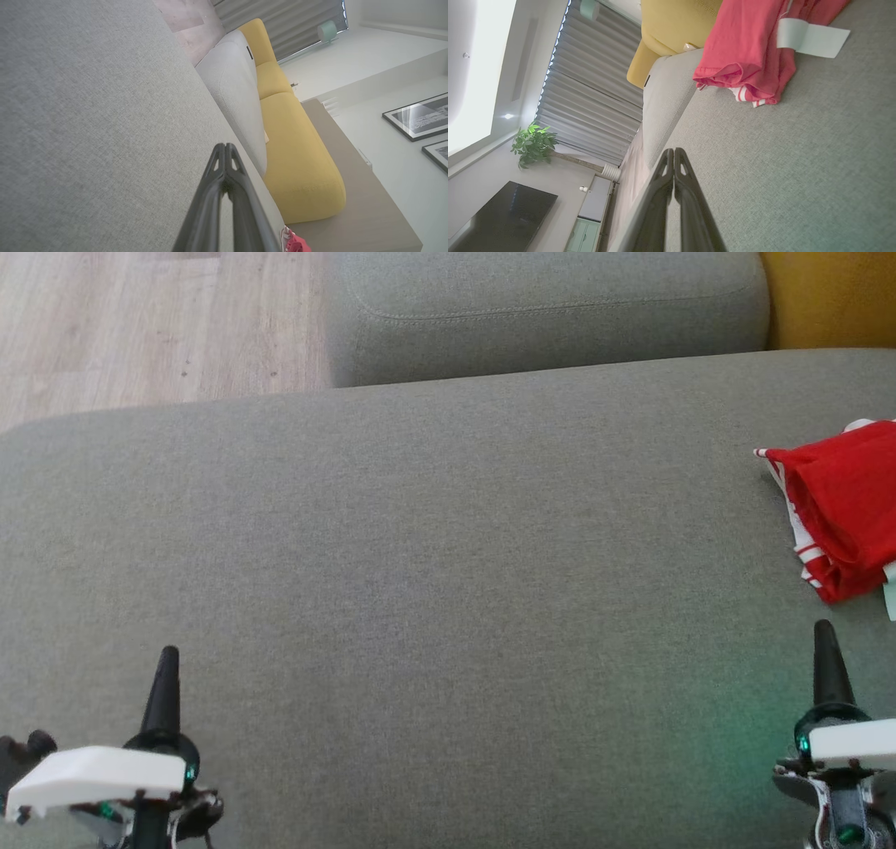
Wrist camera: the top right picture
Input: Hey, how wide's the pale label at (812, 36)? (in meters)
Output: Best guess: 0.026 meters.
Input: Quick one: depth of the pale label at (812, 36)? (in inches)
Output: Maybe 6.0 inches.
